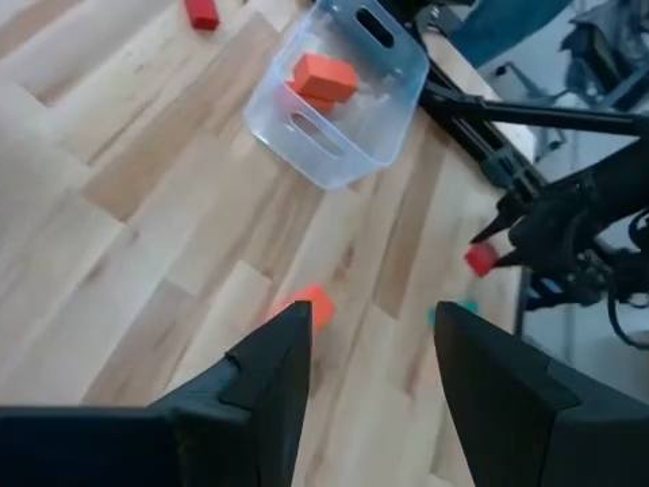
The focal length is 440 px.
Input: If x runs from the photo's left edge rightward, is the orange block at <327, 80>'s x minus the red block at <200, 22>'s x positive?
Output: yes
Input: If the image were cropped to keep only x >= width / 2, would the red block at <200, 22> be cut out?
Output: yes
